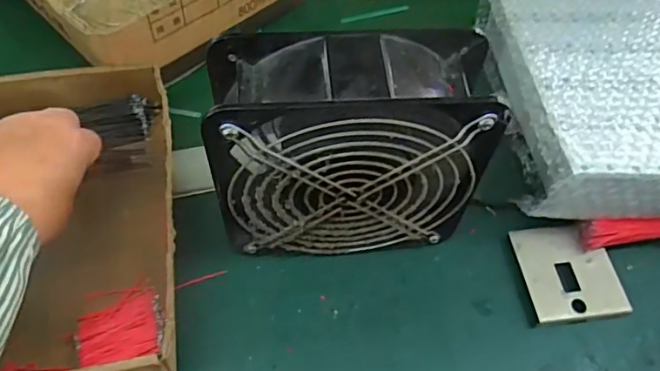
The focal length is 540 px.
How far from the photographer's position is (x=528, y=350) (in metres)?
0.338

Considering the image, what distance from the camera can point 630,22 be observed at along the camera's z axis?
447mm

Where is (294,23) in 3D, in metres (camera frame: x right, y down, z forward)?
(-0.033, -0.152, 0.505)

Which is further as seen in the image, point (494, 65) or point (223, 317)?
point (494, 65)

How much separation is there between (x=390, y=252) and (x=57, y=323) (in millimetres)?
217

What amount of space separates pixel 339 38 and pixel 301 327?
17.9cm

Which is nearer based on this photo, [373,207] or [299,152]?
[299,152]

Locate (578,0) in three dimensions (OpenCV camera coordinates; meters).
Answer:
(0.218, -0.162, 0.470)

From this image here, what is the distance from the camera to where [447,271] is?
0.365m

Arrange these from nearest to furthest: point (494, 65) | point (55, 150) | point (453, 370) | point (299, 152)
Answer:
1. point (299, 152)
2. point (55, 150)
3. point (453, 370)
4. point (494, 65)

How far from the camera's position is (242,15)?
461 millimetres

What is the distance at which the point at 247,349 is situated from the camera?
0.329 meters

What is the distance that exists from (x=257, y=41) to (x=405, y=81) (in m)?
0.078

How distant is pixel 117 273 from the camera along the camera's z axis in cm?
35.5

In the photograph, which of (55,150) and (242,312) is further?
(242,312)

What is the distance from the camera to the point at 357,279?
35.8 centimetres

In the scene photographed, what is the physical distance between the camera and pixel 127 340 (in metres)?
0.316

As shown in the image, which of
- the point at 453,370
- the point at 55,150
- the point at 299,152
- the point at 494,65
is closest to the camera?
the point at 299,152

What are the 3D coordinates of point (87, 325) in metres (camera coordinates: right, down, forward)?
(-0.146, 0.084, 0.323)

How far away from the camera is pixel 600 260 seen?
363 mm

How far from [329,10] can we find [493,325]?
0.324 meters

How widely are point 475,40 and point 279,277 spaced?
0.623 feet

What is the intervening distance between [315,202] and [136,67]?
19.2 cm
